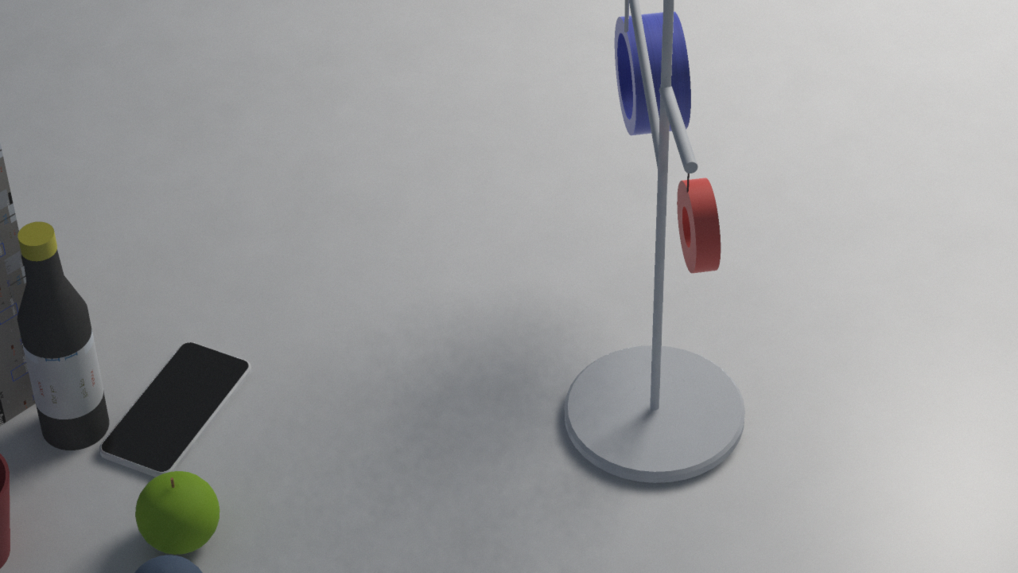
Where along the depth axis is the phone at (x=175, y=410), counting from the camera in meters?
2.2
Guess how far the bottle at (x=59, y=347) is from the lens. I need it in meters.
2.0
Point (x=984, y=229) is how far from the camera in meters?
2.3
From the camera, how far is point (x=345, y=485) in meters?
2.1
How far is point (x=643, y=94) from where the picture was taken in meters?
2.1
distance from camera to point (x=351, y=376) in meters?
2.2
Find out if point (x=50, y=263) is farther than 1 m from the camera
Yes
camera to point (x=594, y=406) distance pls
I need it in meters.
2.1
